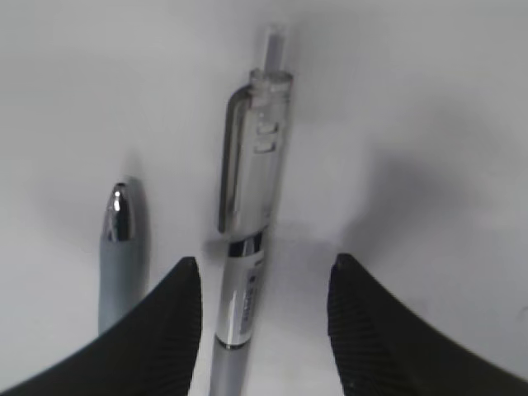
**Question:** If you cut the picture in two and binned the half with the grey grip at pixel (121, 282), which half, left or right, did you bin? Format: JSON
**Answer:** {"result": "left"}

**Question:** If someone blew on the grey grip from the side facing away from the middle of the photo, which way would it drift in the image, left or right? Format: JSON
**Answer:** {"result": "right"}

